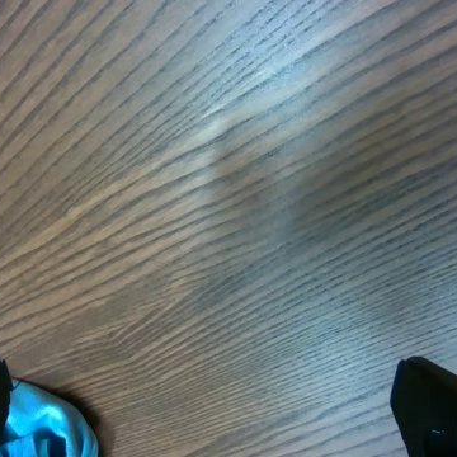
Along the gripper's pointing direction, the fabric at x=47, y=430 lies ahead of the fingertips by 118 millimetres.
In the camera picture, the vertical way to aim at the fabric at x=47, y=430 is down.
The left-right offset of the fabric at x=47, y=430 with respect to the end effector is 102 millimetres left.
